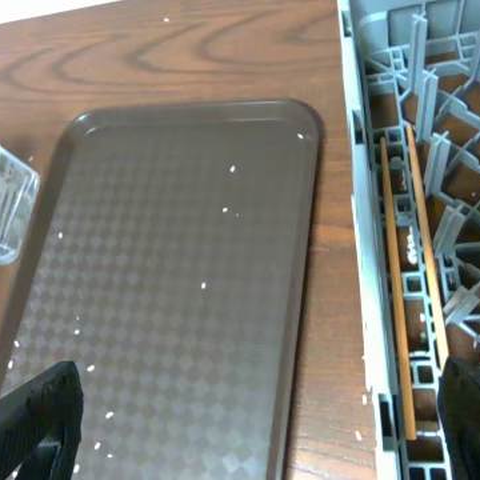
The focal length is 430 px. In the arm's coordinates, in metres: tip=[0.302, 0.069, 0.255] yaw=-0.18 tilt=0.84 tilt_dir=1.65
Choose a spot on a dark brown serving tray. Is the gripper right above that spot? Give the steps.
Dark brown serving tray: at (156, 299)
Spot straight below the gripper: (357, 406)
Error right in the picture ≈ -0.175 m
Error up in the picture ≈ 0.092 m
Picture right, in the arm's axes = (cos(yaw), sin(yaw)) = (cos(-0.18), sin(-0.18)) = (0.984, -0.179)
Picture up, in the arm's axes = (-sin(yaw), cos(yaw)) = (0.179, 0.984)
Move = error right × picture right + error up × picture up = -0.175 × (0.984, -0.179) + 0.092 × (0.179, 0.984) = (-0.156, 0.122) m
New position = tip + move = (0.302, 0.069) + (-0.156, 0.122) = (0.146, 0.191) m
Length of the move = √((-0.156)² + 0.122²) = 0.198 m
Lined up (within 0.02 m)? 0.198 ≥ 0.02, so no
